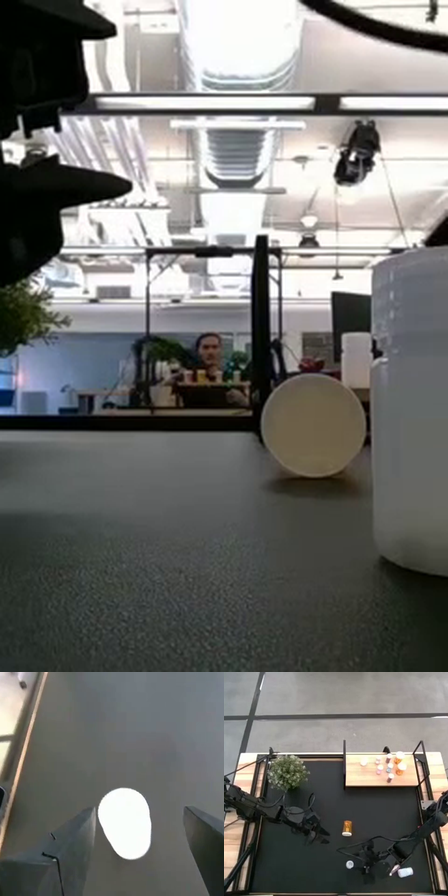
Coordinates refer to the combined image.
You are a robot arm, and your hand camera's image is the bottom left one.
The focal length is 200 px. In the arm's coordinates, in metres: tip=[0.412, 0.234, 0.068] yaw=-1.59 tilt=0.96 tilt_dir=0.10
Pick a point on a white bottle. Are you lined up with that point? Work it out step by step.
White bottle: at (126, 822)
Where the gripper would land if lowered vertically: (151, 854)
Error right in the image ~ -0.012 m
Error up in the image ~ 0.004 m
Image right, in the arm's axes = (cos(yaw), sin(yaw)) = (cos(-1.59), sin(-1.59)) = (-0.019, -1.000)
Image up, in the arm's axes = (-sin(yaw), cos(yaw)) = (1.000, -0.019)
Move = error right * image right + error up * image up = -0.012 * (-0.019, -1.000) + 0.004 * (1.000, -0.019) = (0.004, 0.012) m
New position = tip + move = (0.412, 0.234) + (0.004, 0.012) = (0.416, 0.246) m
Distance to move = sqrt(0.004**2 + 0.012**2) = 0.013 m
Lined up (within 0.02 m)? 0.013 < 0.02, so yes
